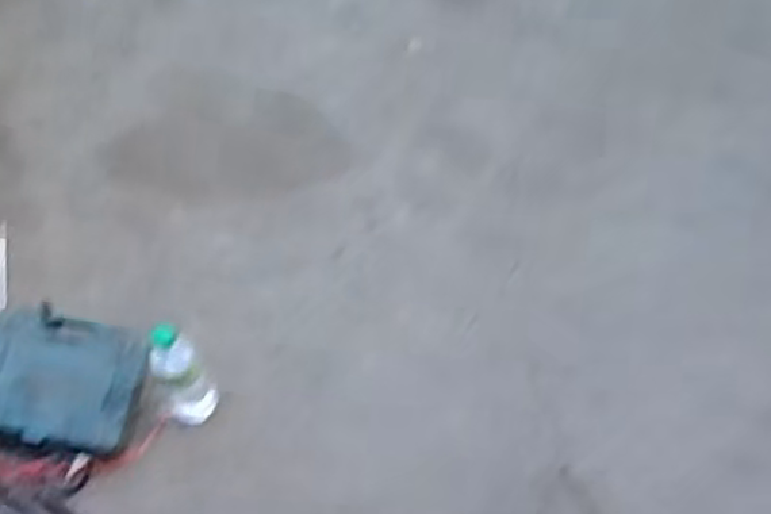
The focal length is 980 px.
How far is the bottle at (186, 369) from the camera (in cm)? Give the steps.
Edge pixels: (152, 328), (206, 421)
Actual size ≈ 14.9 cm
Apparent size = √((206 − 152)² + (421 − 328)²) = 108 px
Depth = focal length × actual size ÷ apparent size = 980 × 14.9 ÷ 108 = 135.2 cm
